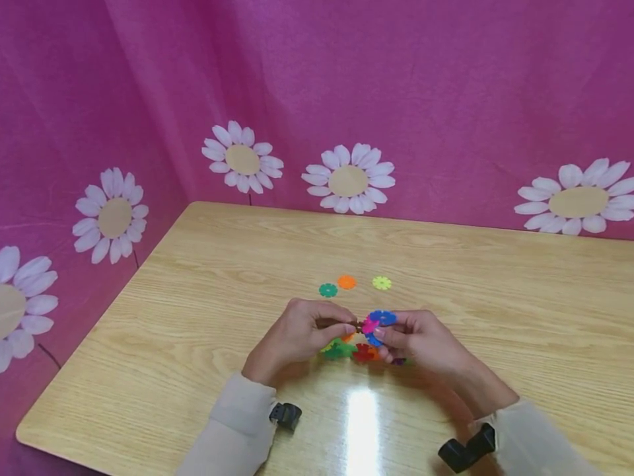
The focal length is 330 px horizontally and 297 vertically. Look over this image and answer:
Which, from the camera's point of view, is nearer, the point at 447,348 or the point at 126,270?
the point at 447,348

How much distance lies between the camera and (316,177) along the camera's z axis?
0.69 meters

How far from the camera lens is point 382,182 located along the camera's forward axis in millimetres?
682

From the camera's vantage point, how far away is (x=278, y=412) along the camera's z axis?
1.258 ft

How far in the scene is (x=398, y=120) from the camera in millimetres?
587

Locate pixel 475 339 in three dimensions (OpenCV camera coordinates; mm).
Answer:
(238, 170, 539)

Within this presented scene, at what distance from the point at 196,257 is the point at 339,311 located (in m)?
0.36

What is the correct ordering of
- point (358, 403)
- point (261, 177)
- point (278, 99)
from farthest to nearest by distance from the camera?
point (261, 177) > point (278, 99) > point (358, 403)

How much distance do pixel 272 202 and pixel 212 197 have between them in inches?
5.99

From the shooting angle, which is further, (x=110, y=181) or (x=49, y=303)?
(x=110, y=181)

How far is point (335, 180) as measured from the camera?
2.257 feet

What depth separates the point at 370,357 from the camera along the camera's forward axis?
50.0 centimetres

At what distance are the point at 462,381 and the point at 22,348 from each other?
21.48 inches

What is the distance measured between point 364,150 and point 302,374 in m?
0.45

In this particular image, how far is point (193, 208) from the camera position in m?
0.78

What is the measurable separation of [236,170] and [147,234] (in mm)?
243

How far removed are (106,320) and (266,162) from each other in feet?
1.48

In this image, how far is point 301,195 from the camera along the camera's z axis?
29.01 inches

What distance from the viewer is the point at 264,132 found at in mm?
626

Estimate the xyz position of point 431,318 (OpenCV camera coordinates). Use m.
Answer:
(0.144, 0.113, 0.443)

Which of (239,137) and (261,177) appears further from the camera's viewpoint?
(261,177)

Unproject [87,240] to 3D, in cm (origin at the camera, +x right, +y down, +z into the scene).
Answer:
(-34.7, 0.5, 46.0)

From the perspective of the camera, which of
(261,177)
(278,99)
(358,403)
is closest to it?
(358,403)
